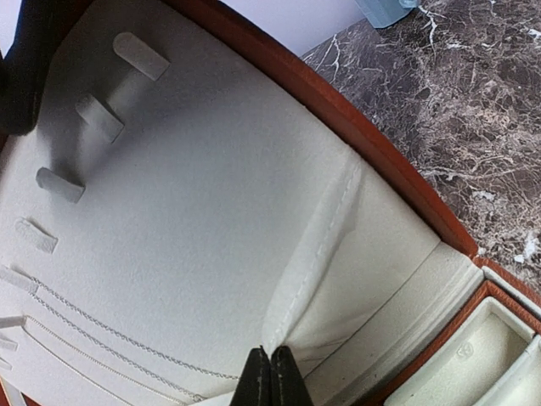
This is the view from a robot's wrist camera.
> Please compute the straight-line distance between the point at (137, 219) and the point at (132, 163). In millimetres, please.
18 millimetres
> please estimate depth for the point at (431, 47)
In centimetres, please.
25.7 centimetres
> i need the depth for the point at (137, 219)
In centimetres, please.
8.7 centimetres
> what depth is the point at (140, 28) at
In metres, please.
0.071 metres
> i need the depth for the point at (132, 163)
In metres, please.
0.082 metres
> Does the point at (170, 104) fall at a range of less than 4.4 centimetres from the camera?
nope
